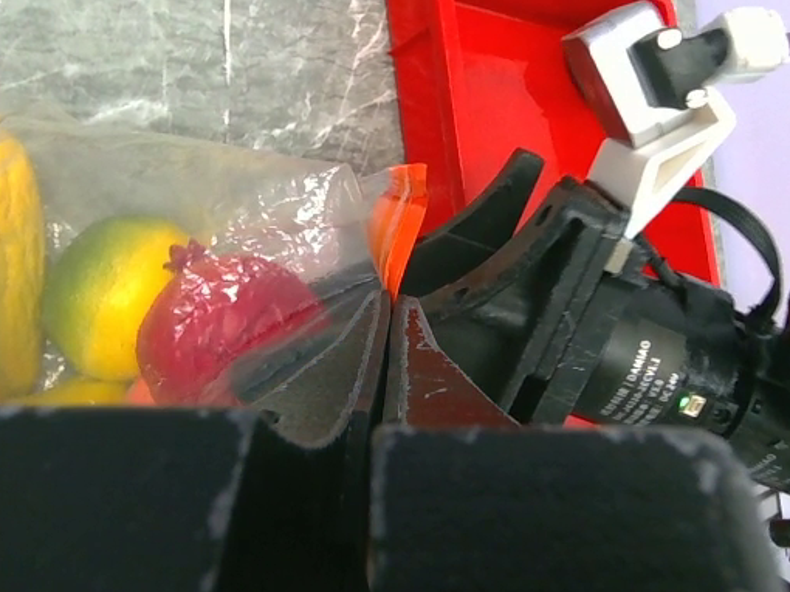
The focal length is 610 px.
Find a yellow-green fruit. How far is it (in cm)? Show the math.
Pixel: (107, 278)
Opposite edges: (76, 367), (134, 215)
Size in pixels = sqrt((134 - 76)**2 + (367 - 215)**2) = 163 px
True size ~ 6.8 cm
Depth = focal length * true size / size in pixels = 610 * 6.8 / 163 = 25.4 cm
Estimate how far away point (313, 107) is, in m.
0.39
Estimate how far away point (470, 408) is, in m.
0.08
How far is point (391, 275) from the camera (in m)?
0.15
